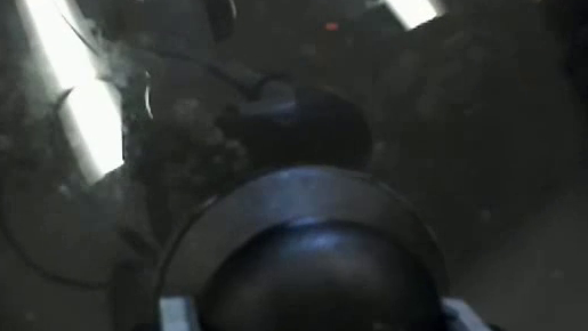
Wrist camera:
[INFO] nearer of point (508,265) and point (182,323): point (182,323)
[INFO] point (524,269) to the knob at (323,316) dist: 7 centimeters
[INFO] point (309,61)–point (508,265) distance: 7 centimeters
[INFO] 3D distance between point (182,323) and point (557,168): 10 centimeters
[INFO] point (235,101) / point (247,313) distance: 6 centimeters
